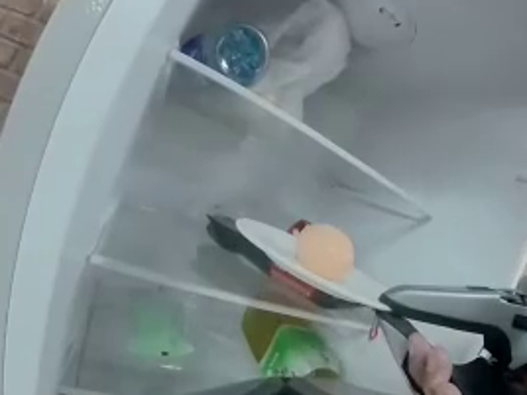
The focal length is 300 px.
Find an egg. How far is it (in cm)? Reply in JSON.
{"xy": [323, 250], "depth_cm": 22.9}
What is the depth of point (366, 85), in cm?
54.7
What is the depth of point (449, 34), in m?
0.316
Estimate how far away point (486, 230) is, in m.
0.356
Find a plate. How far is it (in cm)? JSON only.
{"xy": [366, 295], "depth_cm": 20.0}
